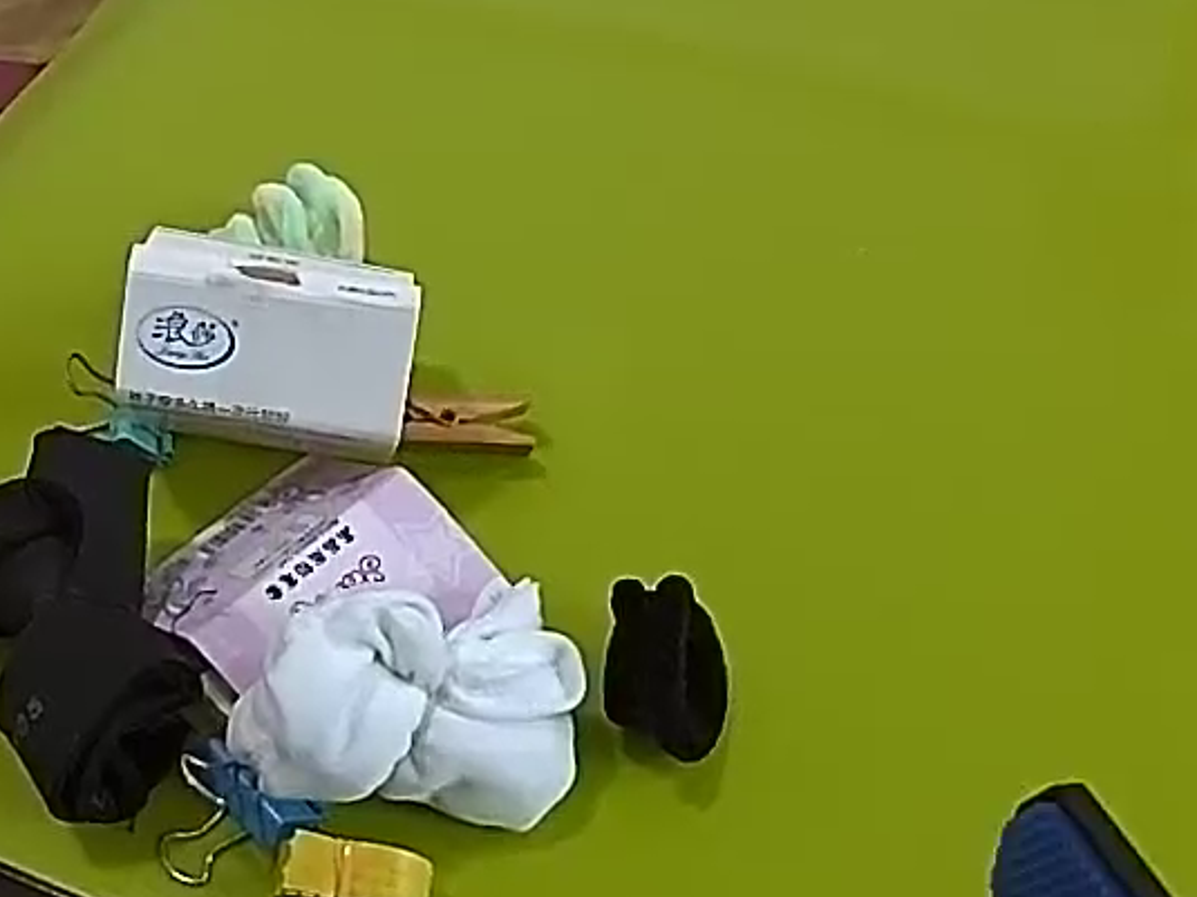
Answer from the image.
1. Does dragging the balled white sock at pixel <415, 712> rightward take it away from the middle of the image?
no
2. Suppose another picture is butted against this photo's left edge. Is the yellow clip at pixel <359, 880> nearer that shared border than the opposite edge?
yes
